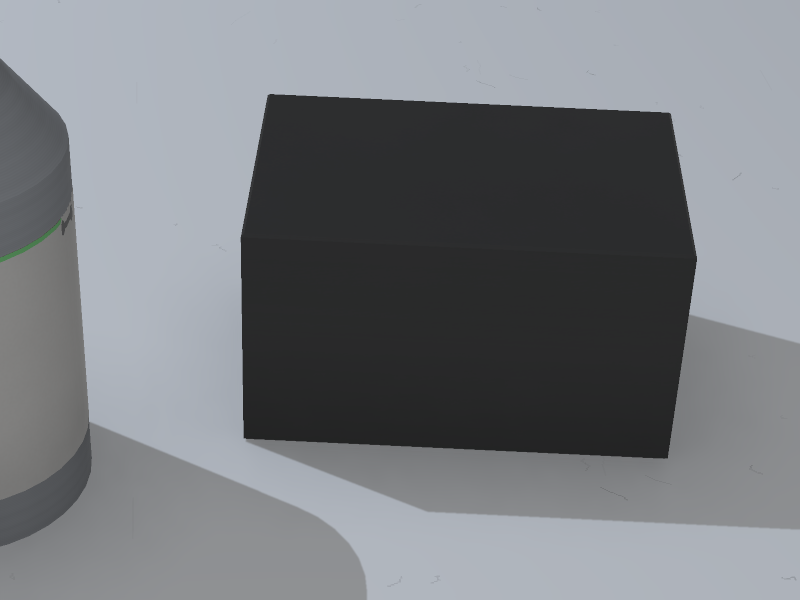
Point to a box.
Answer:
(465, 277)

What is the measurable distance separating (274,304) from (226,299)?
0.084m

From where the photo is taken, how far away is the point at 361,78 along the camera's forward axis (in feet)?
2.274

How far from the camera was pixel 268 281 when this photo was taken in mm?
486

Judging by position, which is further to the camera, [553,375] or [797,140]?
[797,140]

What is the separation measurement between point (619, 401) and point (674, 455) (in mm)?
26

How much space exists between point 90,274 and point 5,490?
125 millimetres

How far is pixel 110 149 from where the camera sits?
644 millimetres

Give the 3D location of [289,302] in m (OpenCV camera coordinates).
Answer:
(-0.029, 0.001, 0.489)

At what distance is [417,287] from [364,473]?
0.055m

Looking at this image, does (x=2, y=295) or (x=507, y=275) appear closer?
(x=2, y=295)

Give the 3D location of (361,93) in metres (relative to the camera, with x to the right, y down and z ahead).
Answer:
(-0.014, -0.075, 0.683)

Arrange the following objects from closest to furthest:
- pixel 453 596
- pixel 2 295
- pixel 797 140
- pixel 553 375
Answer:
pixel 2 295
pixel 453 596
pixel 553 375
pixel 797 140

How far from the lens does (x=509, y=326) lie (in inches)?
19.34

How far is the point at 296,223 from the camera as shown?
1.586 ft

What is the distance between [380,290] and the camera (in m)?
0.486

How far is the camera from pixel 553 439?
0.512 metres

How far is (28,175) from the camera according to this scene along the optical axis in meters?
0.431
